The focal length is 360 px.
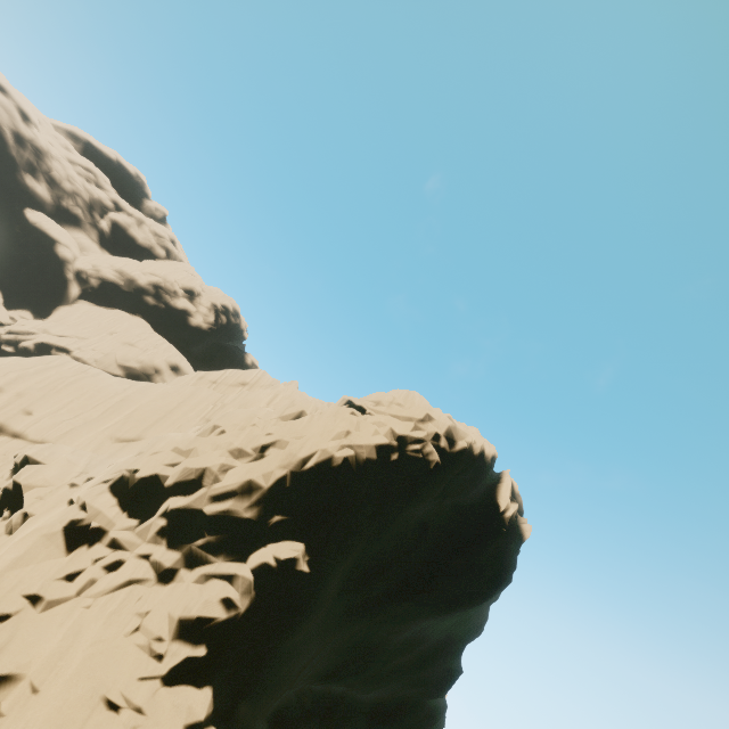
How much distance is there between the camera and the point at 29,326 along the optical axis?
64.1 meters

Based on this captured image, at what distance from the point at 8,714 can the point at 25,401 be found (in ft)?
66.9

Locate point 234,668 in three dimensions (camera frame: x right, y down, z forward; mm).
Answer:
(-4738, 11028, 13242)

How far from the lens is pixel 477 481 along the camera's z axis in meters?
21.9

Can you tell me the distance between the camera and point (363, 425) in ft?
60.7

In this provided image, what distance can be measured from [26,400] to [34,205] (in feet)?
261

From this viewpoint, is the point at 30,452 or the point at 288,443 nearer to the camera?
the point at 288,443

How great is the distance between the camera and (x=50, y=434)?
2289cm

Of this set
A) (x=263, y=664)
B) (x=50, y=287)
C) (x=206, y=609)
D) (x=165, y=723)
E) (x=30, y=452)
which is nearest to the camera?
(x=165, y=723)

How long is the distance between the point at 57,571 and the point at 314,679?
44.0ft

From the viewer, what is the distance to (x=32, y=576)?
45.3ft

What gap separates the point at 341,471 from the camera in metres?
15.7

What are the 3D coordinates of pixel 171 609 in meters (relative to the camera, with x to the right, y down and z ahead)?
(-7.04, 8.95, 13.30)

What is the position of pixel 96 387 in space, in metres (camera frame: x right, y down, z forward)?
(-20.99, 1.83, 28.52)

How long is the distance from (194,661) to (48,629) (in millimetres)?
5051

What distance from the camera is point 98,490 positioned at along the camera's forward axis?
662 inches

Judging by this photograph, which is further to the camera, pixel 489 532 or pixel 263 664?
pixel 489 532

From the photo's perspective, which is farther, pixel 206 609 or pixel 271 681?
pixel 271 681

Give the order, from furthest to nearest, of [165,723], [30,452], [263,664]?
[30,452]
[263,664]
[165,723]

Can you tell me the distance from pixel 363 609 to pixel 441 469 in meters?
7.61

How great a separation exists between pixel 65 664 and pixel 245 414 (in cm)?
1122

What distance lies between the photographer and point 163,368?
7369cm

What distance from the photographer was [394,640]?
19078mm
